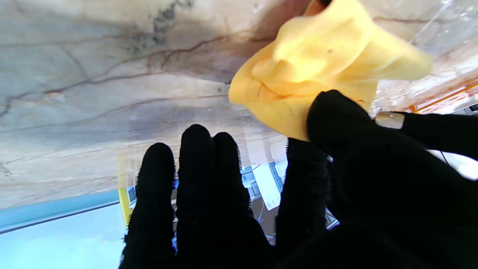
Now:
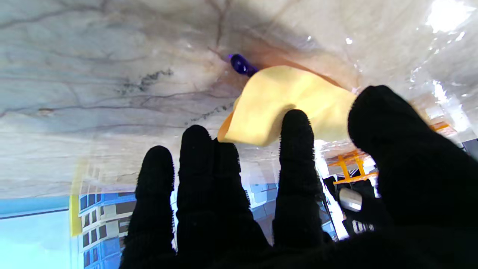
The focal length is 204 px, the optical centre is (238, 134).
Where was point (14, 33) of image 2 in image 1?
out of view
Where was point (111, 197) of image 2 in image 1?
hidden
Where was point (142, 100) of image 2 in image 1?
[162, 59]
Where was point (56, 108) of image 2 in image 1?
[63, 88]
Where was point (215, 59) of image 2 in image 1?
out of view
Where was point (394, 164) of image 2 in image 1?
on the gripper
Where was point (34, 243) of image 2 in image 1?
[95, 236]
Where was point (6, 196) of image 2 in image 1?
[62, 196]
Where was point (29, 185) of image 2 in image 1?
[77, 184]
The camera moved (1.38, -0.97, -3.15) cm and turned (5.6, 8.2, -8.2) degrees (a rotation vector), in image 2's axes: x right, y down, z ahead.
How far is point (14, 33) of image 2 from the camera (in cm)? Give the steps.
Same point in image 1: out of view, so can't triangulate
Estimated depth ≈ 6.8 cm
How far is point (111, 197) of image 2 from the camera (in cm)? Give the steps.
Same point in image 1: hidden, so can't triangulate
Estimated depth ≈ 37.8 cm
